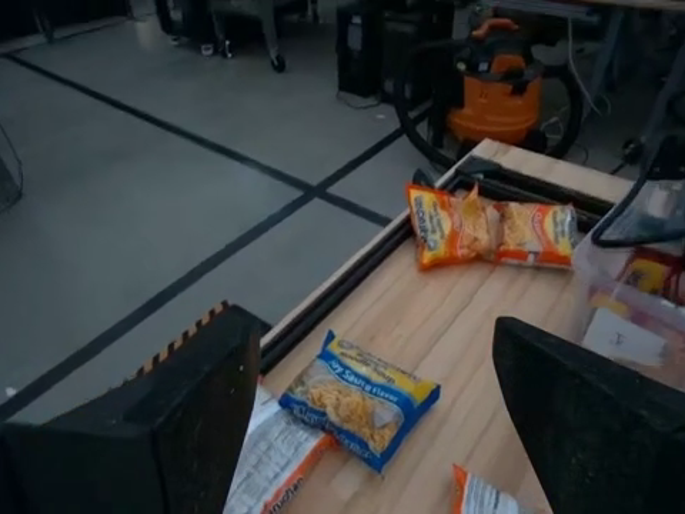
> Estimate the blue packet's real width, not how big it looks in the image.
119mm
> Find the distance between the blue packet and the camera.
444mm
